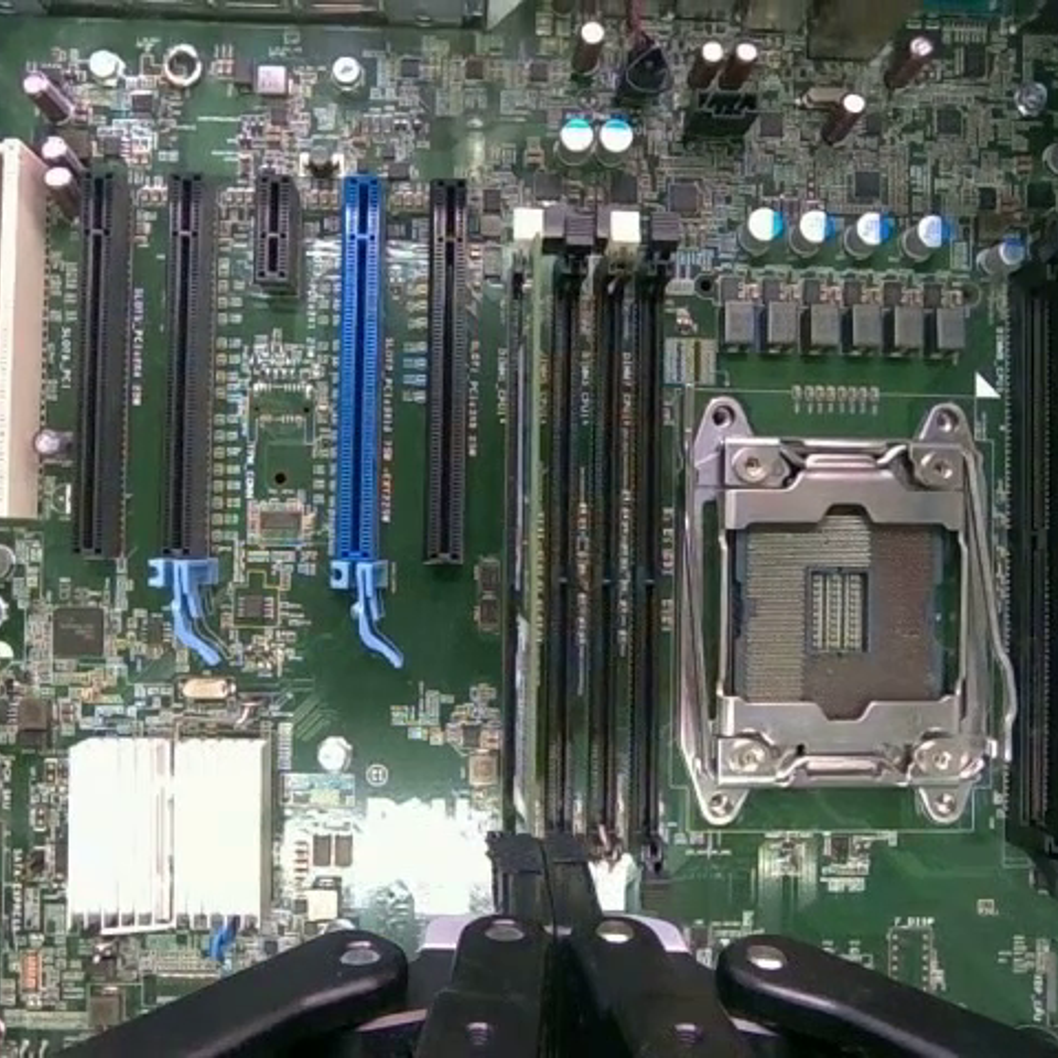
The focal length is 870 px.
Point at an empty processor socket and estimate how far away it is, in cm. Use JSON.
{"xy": [843, 598], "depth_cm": 21.1}
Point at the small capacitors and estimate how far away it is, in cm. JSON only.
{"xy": [867, 228], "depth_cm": 20.7}
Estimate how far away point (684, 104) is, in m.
0.21
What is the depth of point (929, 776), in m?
0.21
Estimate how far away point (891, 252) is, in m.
0.22
